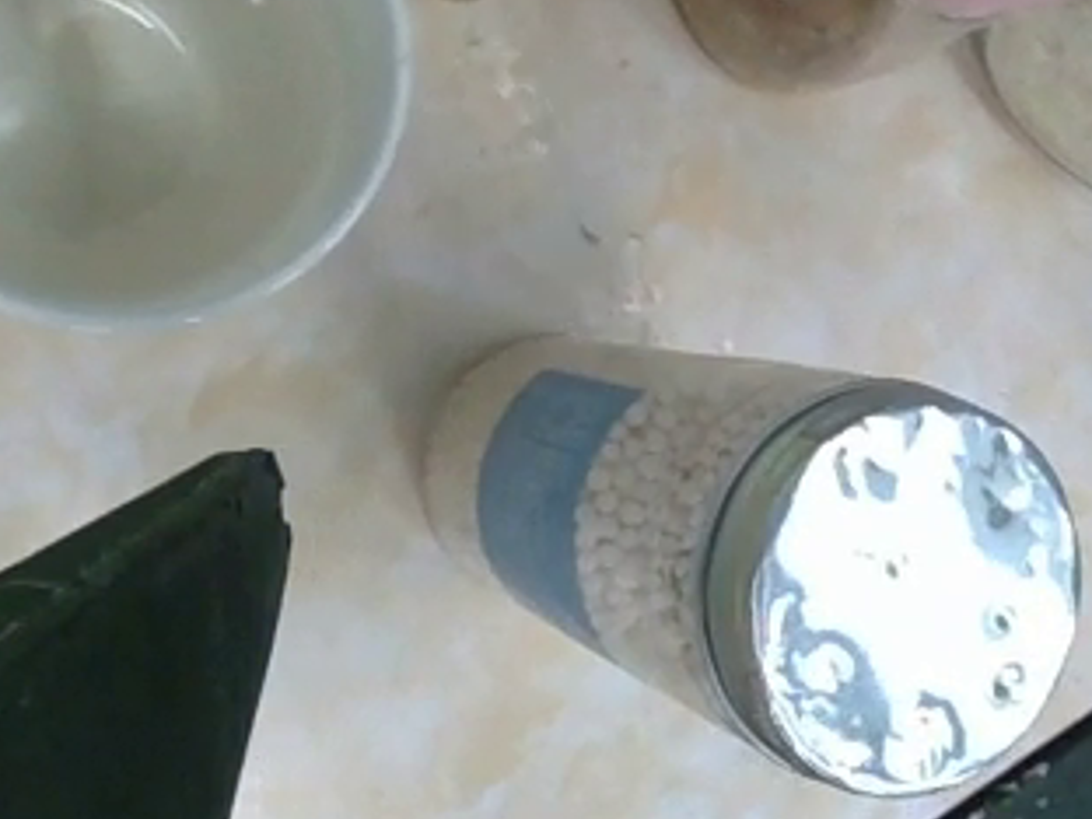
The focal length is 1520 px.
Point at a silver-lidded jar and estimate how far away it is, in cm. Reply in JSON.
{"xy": [771, 526], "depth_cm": 20.0}
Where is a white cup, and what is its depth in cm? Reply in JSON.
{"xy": [103, 54], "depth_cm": 29.9}
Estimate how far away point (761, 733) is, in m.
0.21
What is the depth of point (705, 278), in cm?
36.1
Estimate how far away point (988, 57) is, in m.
0.38
